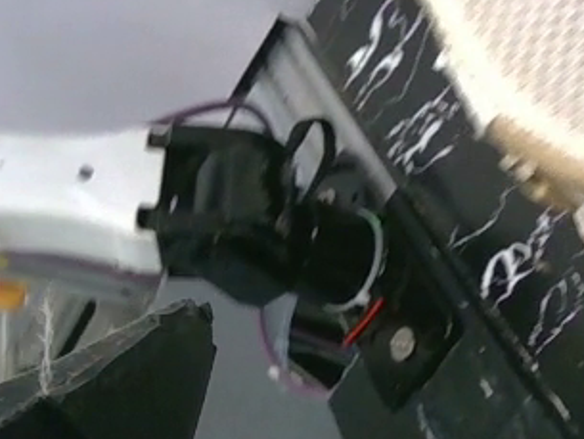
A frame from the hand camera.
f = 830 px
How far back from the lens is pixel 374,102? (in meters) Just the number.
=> 0.595
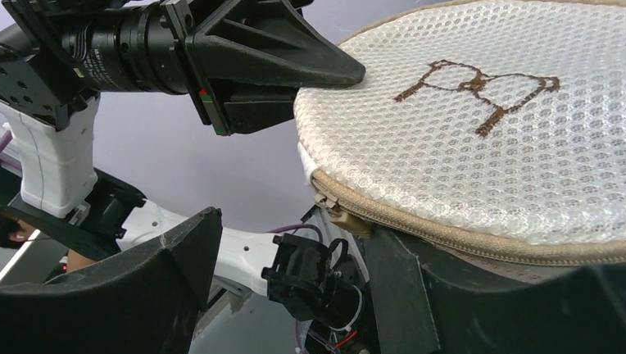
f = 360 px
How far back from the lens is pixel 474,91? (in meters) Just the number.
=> 0.134
